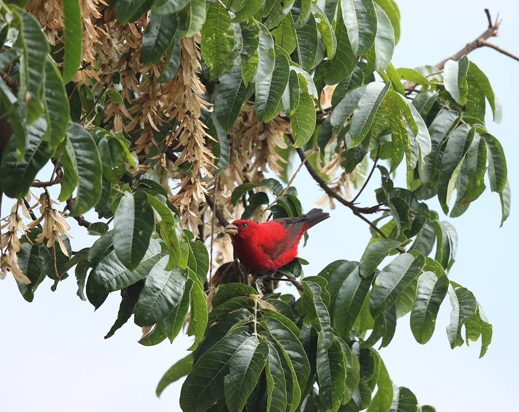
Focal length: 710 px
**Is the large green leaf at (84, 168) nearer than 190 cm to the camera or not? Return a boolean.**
True

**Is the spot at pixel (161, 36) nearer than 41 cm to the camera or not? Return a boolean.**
False

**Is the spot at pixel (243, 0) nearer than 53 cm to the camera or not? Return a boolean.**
False

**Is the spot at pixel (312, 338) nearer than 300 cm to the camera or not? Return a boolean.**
True

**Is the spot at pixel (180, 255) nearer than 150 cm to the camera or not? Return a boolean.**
True

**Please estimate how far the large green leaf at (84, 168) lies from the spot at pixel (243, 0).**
Just about 29.2 cm.

